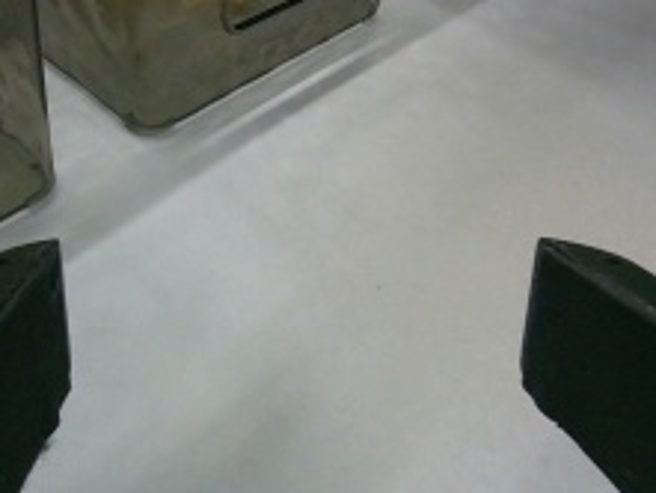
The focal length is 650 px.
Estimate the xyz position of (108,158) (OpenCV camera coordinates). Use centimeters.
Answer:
(-7.6, -3.0, 21.5)

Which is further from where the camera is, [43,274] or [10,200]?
[10,200]

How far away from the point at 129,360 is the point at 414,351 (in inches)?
3.24

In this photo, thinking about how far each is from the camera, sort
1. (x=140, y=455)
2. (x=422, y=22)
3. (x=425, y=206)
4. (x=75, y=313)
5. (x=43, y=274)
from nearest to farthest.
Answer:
(x=43, y=274)
(x=140, y=455)
(x=75, y=313)
(x=425, y=206)
(x=422, y=22)

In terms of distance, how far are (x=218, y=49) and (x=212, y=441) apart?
13.5 centimetres

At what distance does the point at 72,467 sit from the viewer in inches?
5.86

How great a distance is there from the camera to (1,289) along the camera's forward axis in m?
0.08

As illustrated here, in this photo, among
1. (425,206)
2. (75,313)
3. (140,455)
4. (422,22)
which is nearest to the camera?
(140,455)

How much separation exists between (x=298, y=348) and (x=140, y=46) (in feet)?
0.35

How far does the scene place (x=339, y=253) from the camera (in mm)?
212

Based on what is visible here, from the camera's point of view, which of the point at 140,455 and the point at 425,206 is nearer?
the point at 140,455

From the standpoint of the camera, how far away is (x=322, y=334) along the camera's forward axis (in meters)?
0.19

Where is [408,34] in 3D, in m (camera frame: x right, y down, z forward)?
(0.037, -0.101, 0.310)

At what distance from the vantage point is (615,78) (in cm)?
32.4

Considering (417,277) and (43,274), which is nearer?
(43,274)

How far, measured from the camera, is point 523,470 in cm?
17.9

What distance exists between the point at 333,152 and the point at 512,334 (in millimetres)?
90

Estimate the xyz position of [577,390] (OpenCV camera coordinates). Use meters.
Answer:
(0.034, 0.020, 0.093)

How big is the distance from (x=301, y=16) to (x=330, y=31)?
30 mm

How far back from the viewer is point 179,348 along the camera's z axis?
17.6cm

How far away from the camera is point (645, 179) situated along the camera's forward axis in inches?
10.84

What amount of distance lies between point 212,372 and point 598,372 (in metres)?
0.11

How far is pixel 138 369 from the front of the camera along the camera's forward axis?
16.9 cm
